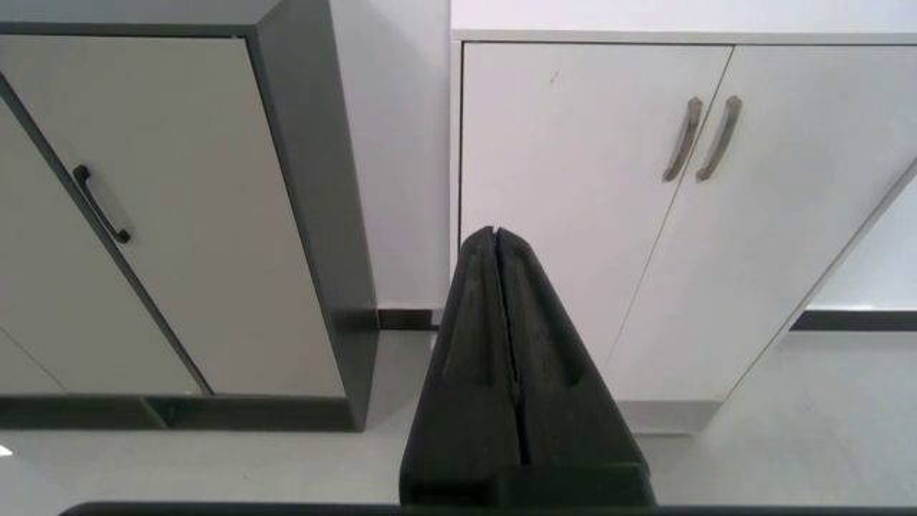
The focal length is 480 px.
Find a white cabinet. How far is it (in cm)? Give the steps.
Position in the image: (575, 215)
Edge pixels: (453, 215), (879, 215)
Size in the image = 879 - 453 = 426 px
Real size ~ 49.3 cm
Distance from the camera = focal length * real size / size in the image = 480 * 49.3 / 426 = 55.5 cm
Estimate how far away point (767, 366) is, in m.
1.067
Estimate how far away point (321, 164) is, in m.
0.627
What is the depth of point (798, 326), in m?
1.147
